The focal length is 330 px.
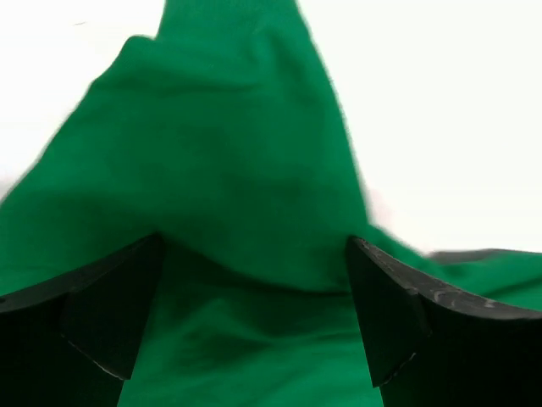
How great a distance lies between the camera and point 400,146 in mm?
155

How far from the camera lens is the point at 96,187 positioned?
0.439 ft

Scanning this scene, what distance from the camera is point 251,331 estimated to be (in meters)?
0.156

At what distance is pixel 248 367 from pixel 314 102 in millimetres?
126

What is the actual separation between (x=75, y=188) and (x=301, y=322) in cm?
11.6

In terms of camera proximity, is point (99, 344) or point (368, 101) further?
point (368, 101)

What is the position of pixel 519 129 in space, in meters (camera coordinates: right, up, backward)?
(0.125, 0.038, -0.161)

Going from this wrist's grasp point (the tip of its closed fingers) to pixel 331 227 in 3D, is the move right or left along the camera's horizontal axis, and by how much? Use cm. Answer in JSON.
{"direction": "right", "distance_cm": 3.5}

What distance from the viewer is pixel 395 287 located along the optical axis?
9.3cm

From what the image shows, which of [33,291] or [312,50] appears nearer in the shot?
[33,291]

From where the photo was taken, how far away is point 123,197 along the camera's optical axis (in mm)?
137

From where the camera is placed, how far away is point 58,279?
0.094m

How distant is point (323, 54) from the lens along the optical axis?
140 millimetres

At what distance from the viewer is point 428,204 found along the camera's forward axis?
164 mm

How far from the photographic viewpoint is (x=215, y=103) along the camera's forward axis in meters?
0.133

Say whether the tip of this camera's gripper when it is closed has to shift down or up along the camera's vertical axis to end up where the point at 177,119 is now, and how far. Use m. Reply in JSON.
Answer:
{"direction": "up", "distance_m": 0.052}

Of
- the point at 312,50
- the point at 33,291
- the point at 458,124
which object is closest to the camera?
the point at 33,291

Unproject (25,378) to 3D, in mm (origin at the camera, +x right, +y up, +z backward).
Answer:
(-50, -36, -69)

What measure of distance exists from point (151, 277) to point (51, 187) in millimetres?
54

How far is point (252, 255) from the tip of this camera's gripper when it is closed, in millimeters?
5

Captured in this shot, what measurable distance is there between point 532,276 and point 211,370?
0.575ft

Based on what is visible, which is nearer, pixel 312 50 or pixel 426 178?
pixel 312 50

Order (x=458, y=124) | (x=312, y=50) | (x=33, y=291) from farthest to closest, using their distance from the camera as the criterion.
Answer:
(x=458, y=124) → (x=312, y=50) → (x=33, y=291)

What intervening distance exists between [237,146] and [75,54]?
0.235ft

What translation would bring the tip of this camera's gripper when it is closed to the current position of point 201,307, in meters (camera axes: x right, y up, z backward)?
(-0.024, -0.029, -0.003)

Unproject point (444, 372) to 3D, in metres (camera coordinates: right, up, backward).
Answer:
(0.038, -0.035, -0.069)

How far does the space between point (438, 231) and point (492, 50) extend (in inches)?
3.43
